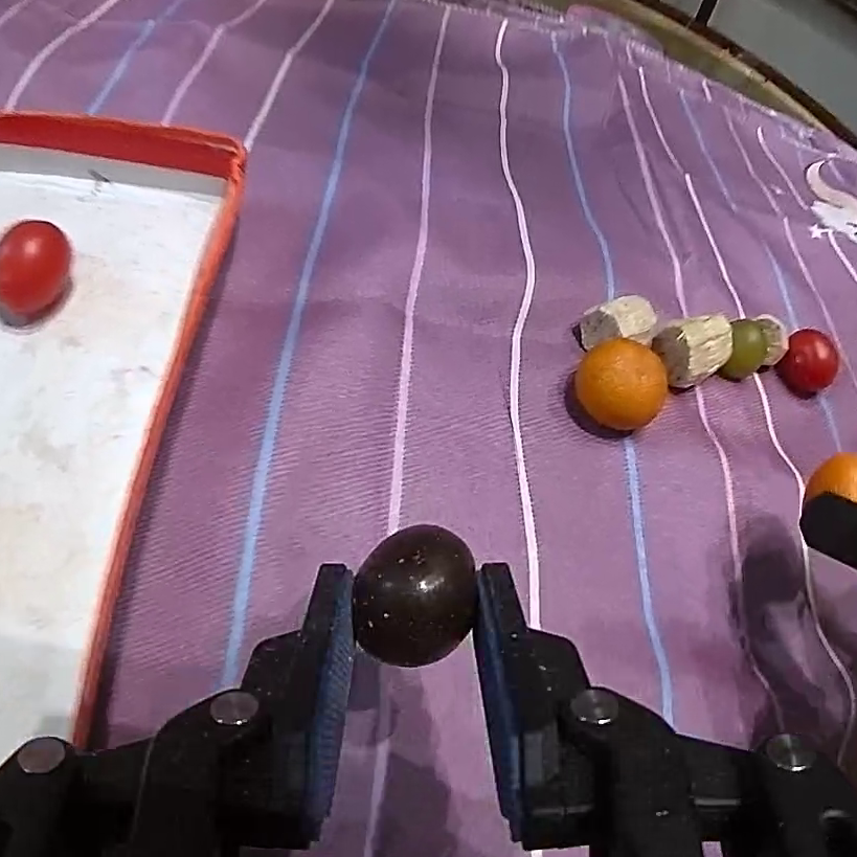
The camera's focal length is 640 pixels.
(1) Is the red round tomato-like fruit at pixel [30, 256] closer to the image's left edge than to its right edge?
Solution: Yes
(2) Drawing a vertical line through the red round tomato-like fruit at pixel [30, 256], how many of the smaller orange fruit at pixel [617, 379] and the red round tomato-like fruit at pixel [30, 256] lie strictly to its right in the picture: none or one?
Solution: One
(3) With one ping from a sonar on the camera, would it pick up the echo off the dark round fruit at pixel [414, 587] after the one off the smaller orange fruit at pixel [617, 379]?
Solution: No
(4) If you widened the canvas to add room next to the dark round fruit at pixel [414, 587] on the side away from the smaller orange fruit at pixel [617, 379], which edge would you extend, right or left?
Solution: Left
